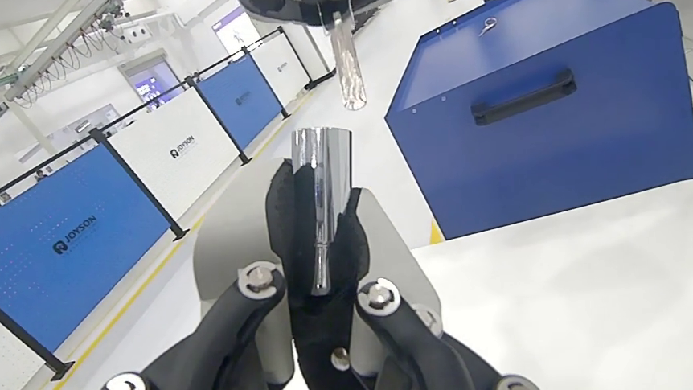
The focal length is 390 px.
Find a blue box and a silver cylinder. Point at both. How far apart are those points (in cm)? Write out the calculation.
Blue box: at (566, 104), depth ~ 54.8 cm
Silver cylinder: at (319, 149), depth ~ 12.0 cm
Offset in the image plane ~ 37.3 cm
Depth offset = 54.8 - 12.0 = 42.8 cm
Distance = sqrt(offset in the image plane**2 + depth offset**2) = sqrt(37.3**2 + 42.8**2) = 56.8 cm
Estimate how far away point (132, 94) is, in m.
6.192
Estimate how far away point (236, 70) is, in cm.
495.6
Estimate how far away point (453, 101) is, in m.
0.599
